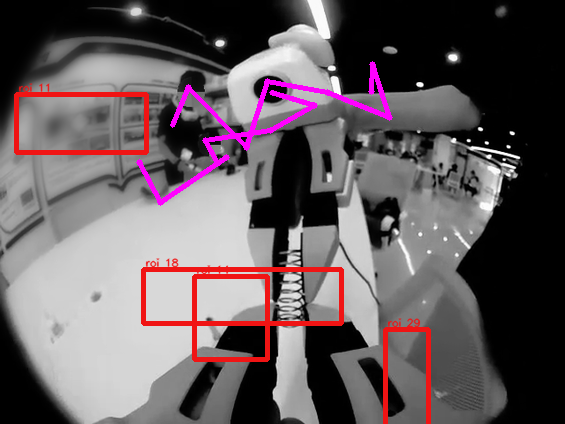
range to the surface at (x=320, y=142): 12.8 centimetres
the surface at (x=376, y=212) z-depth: 102.7 centimetres
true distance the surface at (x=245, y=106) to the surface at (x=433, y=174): 596.3 centimetres
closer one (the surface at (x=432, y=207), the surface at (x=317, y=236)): the surface at (x=317, y=236)
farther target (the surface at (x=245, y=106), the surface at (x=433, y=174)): the surface at (x=433, y=174)
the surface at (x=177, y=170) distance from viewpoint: 120.1 centimetres
